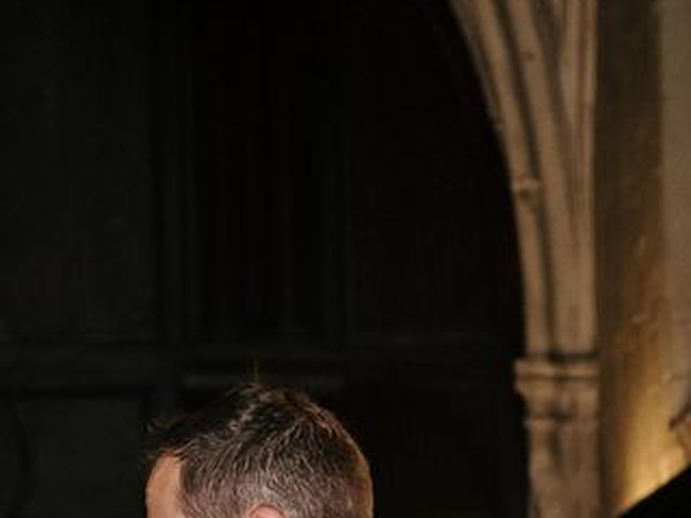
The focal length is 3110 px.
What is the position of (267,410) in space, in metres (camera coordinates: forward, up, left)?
(3.09, -0.15, 0.08)

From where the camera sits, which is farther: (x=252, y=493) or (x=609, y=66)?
(x=609, y=66)

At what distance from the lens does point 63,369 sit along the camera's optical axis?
1314cm

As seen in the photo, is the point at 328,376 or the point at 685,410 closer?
the point at 685,410

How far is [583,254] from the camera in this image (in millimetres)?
12473

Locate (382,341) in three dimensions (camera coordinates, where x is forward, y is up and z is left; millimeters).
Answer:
(13208, -349, -156)

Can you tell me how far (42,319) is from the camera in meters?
13.1

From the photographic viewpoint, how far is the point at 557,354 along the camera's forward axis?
12505mm

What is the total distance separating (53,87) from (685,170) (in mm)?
3364

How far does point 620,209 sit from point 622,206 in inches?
2.2

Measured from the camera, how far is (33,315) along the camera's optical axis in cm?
1314

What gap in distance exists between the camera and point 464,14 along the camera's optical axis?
41.5ft

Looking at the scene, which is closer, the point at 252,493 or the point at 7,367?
the point at 252,493

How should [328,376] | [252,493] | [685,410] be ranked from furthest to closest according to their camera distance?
[328,376] > [685,410] > [252,493]

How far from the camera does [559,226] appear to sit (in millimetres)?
12499

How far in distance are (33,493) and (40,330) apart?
2.24 feet

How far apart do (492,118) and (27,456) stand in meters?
2.43

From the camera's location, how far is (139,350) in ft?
43.1

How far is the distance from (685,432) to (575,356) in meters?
1.68

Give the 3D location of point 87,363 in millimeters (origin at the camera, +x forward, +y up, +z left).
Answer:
(13144, -440, 1090)

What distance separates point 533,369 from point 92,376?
1.91 meters

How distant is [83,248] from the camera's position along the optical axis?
13162 millimetres

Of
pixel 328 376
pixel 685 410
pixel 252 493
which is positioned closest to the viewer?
pixel 252 493
